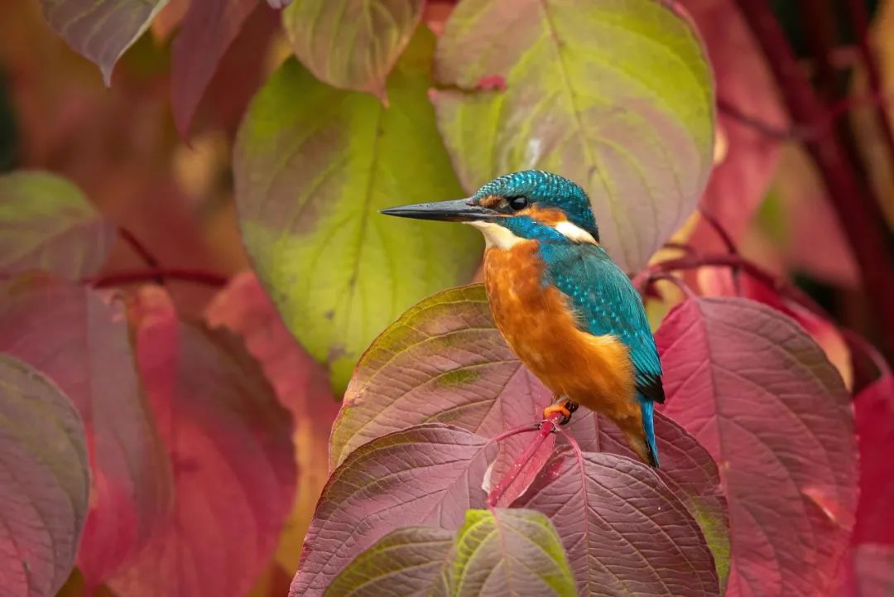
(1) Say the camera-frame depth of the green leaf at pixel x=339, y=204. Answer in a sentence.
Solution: The estimated depth of the green leaf at pixel x=339, y=204 from the camera is 62.4 centimeters.
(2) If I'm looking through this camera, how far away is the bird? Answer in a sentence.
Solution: The bird has a depth from the camera of 58.6 centimeters.
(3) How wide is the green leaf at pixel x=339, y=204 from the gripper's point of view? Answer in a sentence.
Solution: The width of the green leaf at pixel x=339, y=204 is 7.9 centimeters.
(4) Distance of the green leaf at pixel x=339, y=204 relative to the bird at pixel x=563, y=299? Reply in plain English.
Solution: Straight-line distance, the bird at pixel x=563, y=299 to the green leaf at pixel x=339, y=204: 9.3 centimeters.
